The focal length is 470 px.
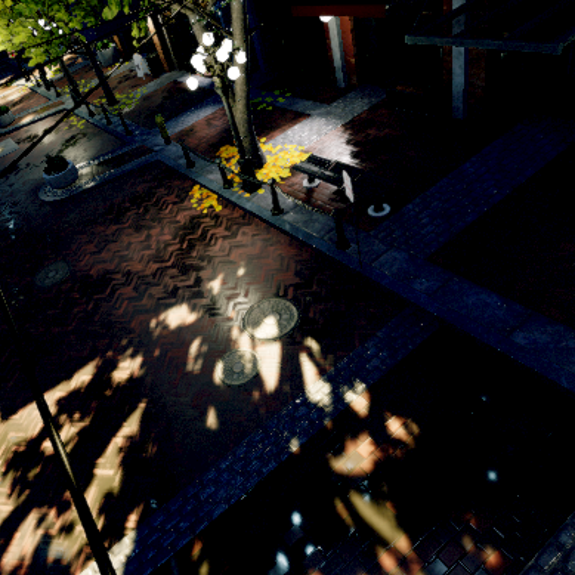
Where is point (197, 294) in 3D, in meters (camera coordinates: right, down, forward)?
(-1.85, 0.14, 9.33)

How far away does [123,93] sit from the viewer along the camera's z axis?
19.7 meters

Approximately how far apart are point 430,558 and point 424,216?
5865mm

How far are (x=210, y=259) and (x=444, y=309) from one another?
15.6 ft

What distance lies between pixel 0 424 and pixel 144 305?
3.36 meters

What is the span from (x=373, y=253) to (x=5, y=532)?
292 inches

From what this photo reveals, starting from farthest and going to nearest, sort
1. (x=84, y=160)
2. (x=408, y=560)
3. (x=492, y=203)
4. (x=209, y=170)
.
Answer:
1. (x=84, y=160)
2. (x=209, y=170)
3. (x=492, y=203)
4. (x=408, y=560)

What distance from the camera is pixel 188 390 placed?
25.2 ft

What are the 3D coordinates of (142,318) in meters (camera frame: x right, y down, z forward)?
(-2.91, 0.61, 9.14)

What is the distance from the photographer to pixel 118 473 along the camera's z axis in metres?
6.84

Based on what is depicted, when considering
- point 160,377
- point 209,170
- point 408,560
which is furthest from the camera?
point 209,170

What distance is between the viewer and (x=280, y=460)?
21.6 feet

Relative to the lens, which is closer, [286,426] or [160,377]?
[286,426]

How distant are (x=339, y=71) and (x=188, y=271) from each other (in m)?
8.48

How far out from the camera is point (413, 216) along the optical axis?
9511mm

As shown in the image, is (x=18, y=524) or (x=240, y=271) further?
(x=240, y=271)

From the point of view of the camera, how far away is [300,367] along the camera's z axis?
7632 mm

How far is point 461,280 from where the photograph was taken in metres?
8.12

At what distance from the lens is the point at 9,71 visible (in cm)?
3054

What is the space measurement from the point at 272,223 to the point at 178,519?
6118 millimetres

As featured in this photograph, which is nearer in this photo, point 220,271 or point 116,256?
point 220,271

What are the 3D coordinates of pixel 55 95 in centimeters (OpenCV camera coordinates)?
(-1193, -989, 2229)

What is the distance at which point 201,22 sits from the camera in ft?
32.6
